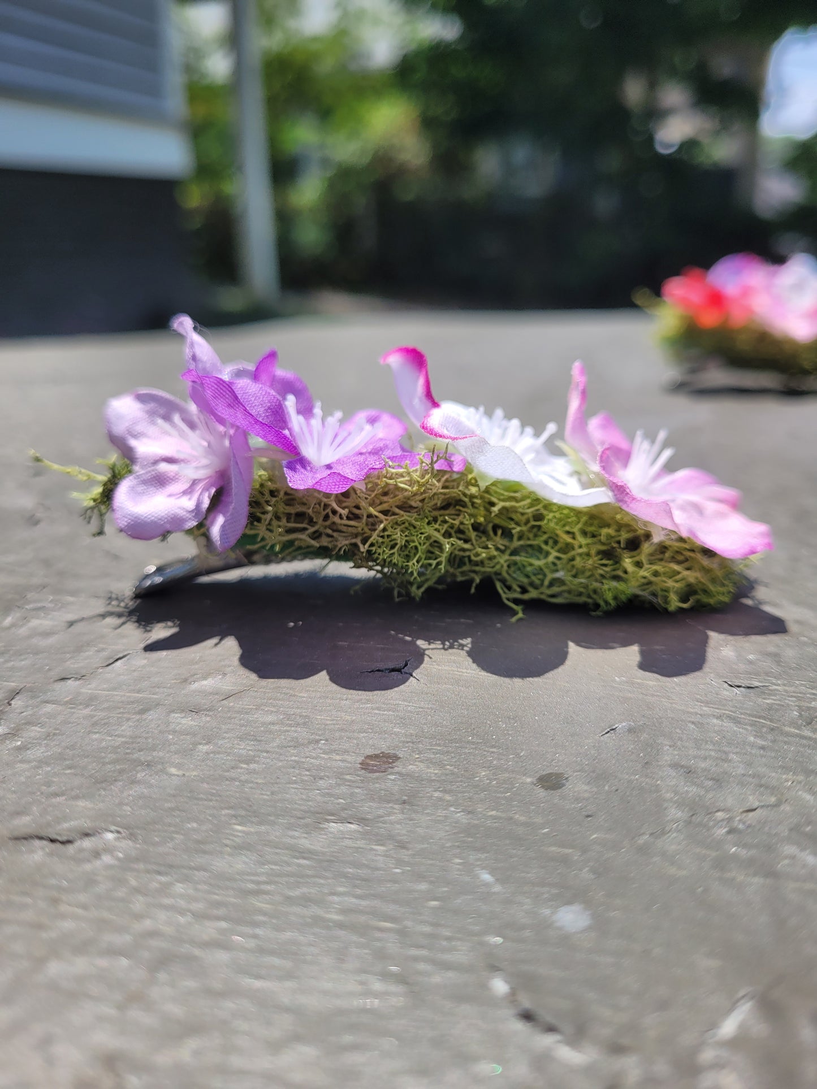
The background moss piece at pixel column 472, row 539 is how far from the camera (inches)? No need to be exact.
7 inches
Give the depth of the metal alligator clip at pixel column 186, row 569 relative to the camera. [inches] No need to be exact.
7 inches
Range to the hair clip at pixel column 415, row 494 (inches)? No need to be exact.
7 inches
I'm checking: the spot at pixel column 294, row 743 further than 3 inches from the camera?
yep
